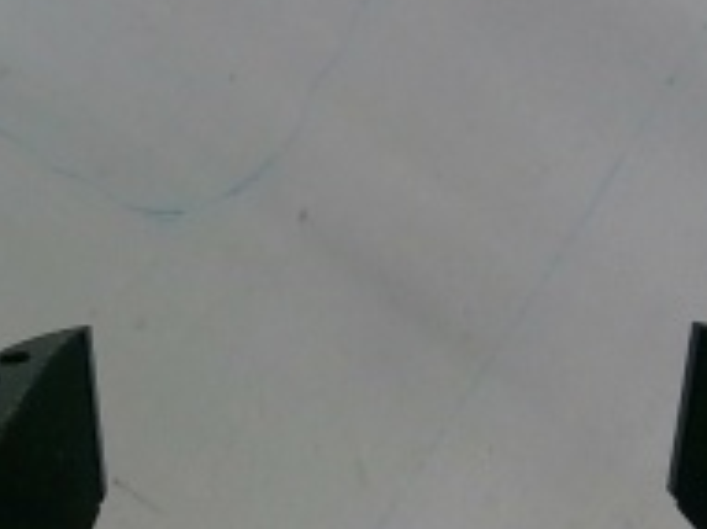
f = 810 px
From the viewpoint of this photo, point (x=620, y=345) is 206 mm away.
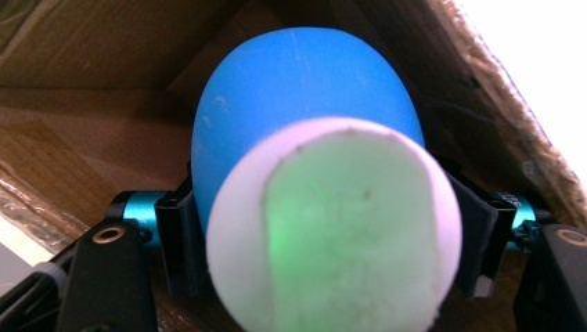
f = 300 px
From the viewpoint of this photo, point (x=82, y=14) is 85 mm away.
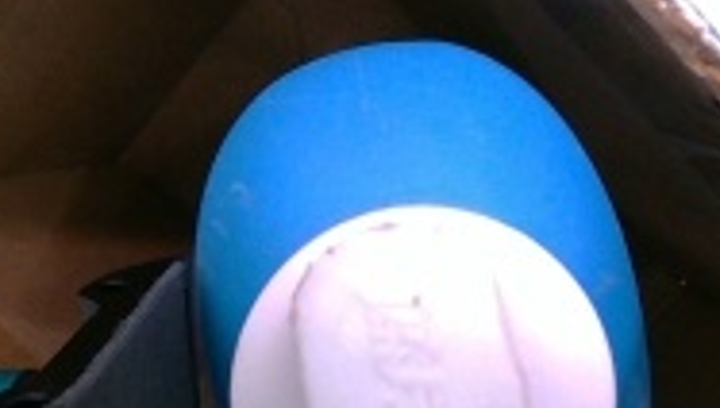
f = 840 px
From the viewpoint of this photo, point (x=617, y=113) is 137 mm away.
